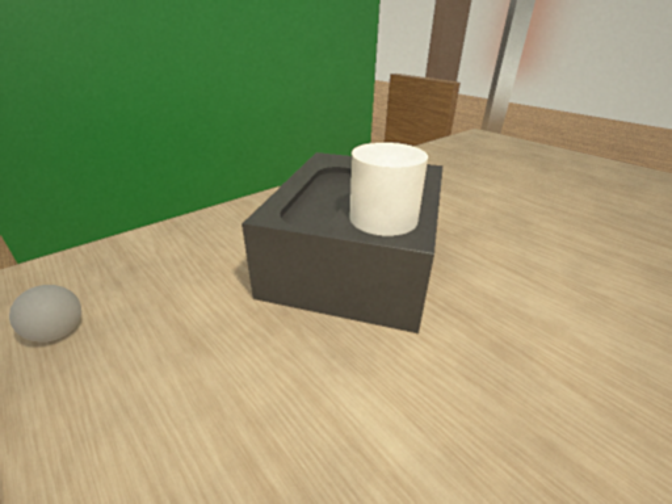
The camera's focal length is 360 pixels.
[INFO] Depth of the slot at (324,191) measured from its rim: 0.006 metres
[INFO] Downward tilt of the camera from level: 33°
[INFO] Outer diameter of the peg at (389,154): 0.050 metres
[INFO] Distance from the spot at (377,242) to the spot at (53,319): 0.223 metres
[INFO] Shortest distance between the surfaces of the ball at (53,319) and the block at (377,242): 0.121 metres
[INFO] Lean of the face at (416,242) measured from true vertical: 90°
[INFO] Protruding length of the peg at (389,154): 0.049 metres
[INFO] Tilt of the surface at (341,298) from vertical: 0°
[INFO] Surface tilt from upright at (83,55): 0°
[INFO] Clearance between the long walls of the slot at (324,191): 0.043 metres
